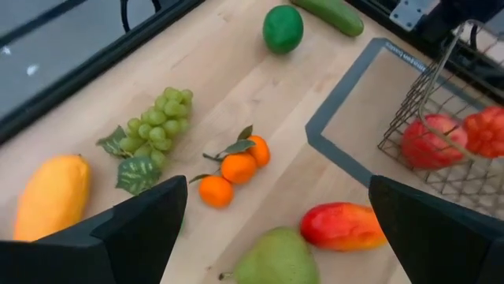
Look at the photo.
[request] Suppose the image is rotated so its right edge becomes the top edge. Would the red apple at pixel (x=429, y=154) be above or below the orange-red fruit at pixel (x=340, y=226)?
[reply] Above.
[request] Would a robot that believes the red apple is further left than the orange-red fruit at pixel (x=340, y=226) in this view be mistaken?
[reply] Yes.
[request] With a dark bar growing down from the image's top, would the red apple stay uncovered longer than the orange-red fruit at pixel (x=340, y=226)?
[reply] No.
